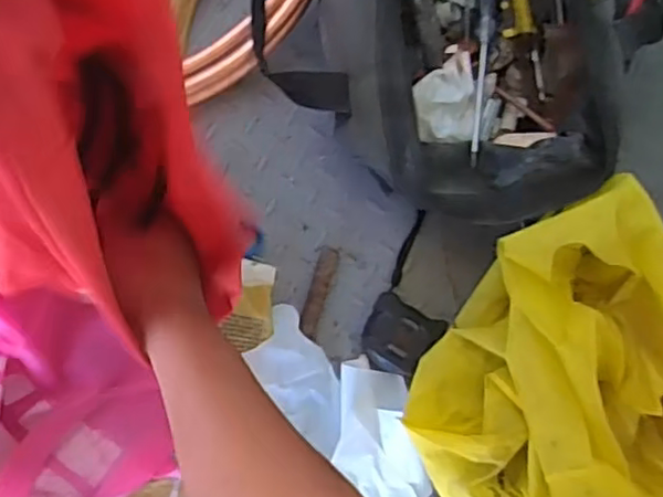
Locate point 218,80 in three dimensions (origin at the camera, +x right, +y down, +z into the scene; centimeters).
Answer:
(-10.8, -16.0, 65.0)

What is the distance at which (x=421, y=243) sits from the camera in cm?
70.2

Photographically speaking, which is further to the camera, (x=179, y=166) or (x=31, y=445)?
(x=31, y=445)

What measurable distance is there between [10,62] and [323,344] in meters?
0.48

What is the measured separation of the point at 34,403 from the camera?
23.07 inches

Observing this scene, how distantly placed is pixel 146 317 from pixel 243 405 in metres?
0.10

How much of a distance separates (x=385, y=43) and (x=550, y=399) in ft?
1.04

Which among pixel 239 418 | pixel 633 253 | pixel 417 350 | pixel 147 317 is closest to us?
pixel 239 418

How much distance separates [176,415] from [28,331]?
0.628ft

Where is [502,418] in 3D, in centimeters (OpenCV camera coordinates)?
(14.2, 14.2, 61.0)

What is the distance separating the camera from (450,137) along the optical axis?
0.63 meters

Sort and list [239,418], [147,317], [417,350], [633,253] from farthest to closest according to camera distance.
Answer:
[417,350] > [633,253] > [147,317] > [239,418]

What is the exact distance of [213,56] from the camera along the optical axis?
0.64 metres

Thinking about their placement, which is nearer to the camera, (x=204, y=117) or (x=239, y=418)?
(x=239, y=418)

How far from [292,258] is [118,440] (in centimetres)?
22.8

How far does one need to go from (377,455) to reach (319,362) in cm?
9.7

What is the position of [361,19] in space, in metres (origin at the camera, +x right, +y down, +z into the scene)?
(0.025, -0.193, 0.584)

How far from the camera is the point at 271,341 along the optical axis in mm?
643

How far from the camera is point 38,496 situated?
0.55m

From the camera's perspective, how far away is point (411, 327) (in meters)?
0.66

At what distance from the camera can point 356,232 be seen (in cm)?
69.7

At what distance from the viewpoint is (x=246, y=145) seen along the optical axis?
2.223ft
